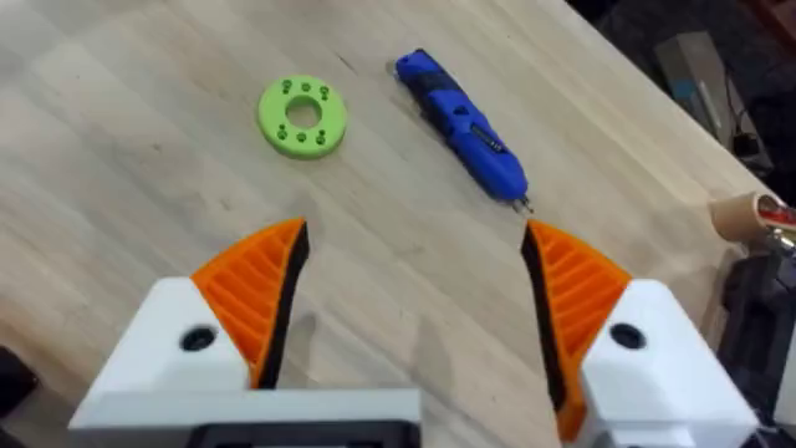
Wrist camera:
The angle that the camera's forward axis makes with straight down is 21°.
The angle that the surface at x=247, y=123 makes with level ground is 0°.
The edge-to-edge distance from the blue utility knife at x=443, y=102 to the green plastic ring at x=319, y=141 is 75 mm.
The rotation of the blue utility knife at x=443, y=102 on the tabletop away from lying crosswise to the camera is 50°.
